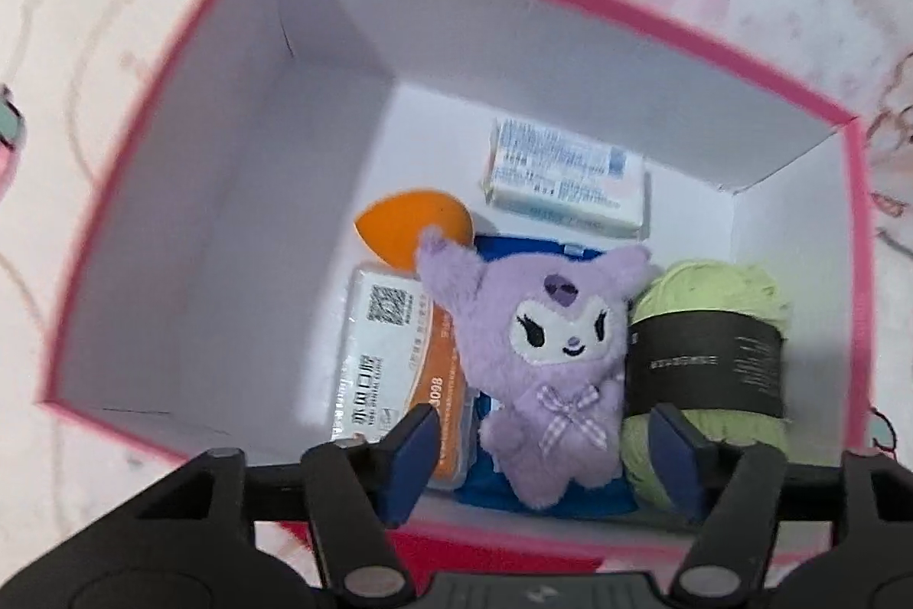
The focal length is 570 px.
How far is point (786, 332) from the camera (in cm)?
24.9
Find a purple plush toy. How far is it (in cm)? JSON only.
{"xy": [542, 323], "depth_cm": 21.7}
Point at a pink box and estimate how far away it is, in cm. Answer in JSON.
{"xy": [350, 60], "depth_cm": 27.5}
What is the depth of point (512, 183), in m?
0.271
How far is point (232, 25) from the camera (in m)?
0.190
